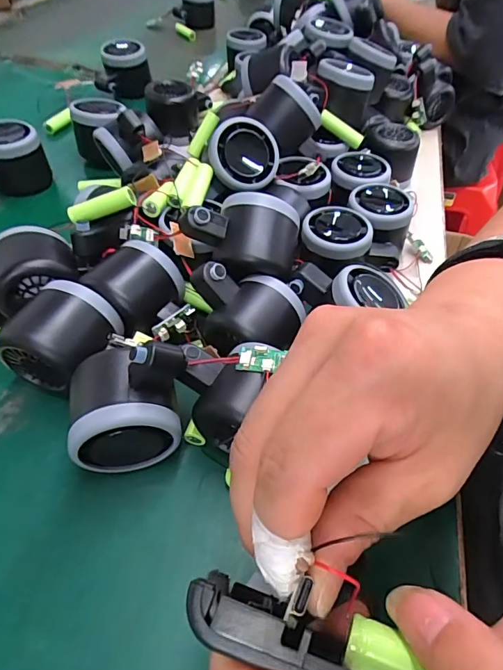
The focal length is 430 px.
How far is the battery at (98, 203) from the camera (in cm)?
32.3
